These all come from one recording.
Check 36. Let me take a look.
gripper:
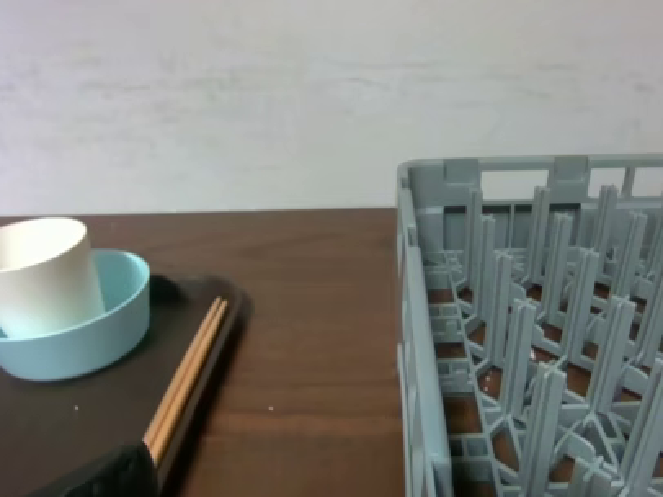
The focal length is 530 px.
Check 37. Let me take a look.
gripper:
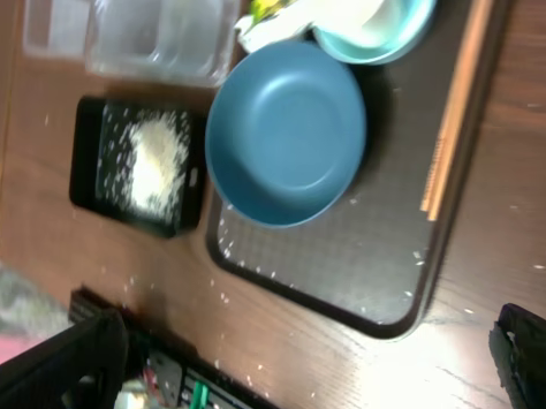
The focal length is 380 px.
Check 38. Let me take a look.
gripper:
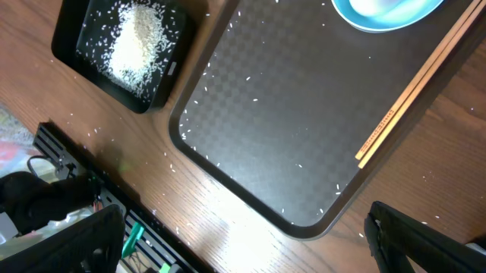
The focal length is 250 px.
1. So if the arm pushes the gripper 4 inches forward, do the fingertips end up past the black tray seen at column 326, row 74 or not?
No
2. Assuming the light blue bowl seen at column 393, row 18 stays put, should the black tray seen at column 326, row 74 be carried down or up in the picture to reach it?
Up
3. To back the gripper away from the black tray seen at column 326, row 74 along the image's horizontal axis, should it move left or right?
Left
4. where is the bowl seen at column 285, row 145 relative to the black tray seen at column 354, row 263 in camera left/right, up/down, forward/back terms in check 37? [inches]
Left: 3.1 inches, up: 5.4 inches, forward: 1.6 inches
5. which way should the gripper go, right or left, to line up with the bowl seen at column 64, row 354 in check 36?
Left
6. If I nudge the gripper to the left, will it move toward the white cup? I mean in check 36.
Yes
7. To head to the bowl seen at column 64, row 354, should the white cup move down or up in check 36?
Down
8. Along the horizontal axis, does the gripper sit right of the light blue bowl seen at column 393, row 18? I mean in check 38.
No
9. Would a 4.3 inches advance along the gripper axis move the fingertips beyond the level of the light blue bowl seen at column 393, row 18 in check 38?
No
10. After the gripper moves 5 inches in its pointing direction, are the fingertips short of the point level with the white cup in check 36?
Yes
